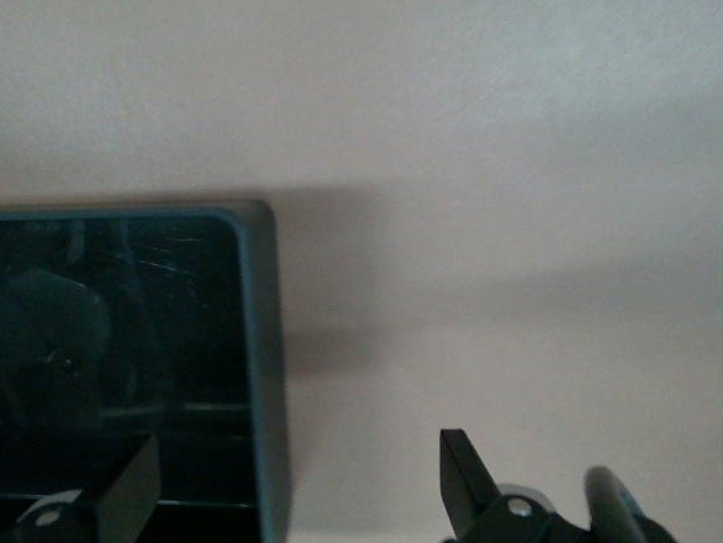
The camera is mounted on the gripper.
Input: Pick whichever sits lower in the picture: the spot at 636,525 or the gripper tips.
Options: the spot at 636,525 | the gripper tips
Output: the spot at 636,525
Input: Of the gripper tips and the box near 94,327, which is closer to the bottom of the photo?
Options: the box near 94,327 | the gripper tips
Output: the gripper tips
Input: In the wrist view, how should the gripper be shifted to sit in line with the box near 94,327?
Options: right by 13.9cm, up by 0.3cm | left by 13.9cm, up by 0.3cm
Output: left by 13.9cm, up by 0.3cm
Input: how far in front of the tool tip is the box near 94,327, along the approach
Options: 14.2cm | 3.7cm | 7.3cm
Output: 14.2cm
